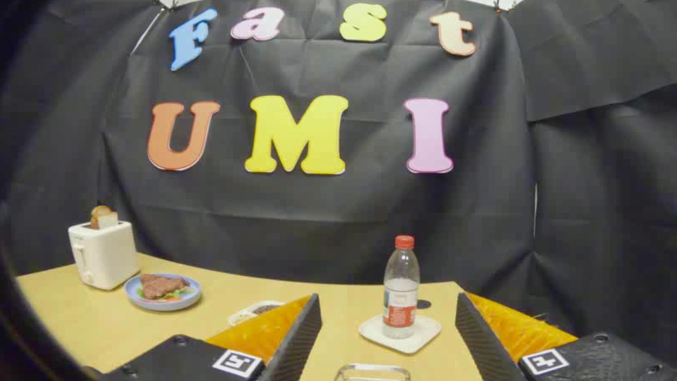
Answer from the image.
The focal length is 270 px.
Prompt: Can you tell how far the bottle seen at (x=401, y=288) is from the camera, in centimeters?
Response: 41.4 cm.

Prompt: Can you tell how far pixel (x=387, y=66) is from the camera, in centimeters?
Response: 92.0 cm.

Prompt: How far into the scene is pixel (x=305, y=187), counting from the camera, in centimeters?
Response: 90.5 cm.

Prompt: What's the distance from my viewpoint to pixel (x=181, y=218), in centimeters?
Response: 87.9 cm.

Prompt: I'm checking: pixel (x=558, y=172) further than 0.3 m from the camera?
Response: Yes.

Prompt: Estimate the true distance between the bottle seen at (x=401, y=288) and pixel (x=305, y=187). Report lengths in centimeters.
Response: 56.7 cm.

